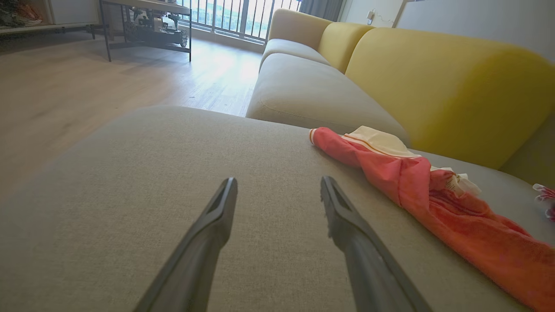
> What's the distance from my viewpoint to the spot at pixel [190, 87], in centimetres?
Somewhere near 156.0 centimetres.
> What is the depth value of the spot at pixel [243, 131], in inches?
About 15.9 inches.
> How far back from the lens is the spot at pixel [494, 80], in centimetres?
Roughly 58.1 centimetres from the viewpoint.
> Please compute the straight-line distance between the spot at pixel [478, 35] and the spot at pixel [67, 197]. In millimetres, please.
That's roughly 1467 millimetres.
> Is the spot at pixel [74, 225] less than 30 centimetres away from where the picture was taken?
yes
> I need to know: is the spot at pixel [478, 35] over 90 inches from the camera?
no
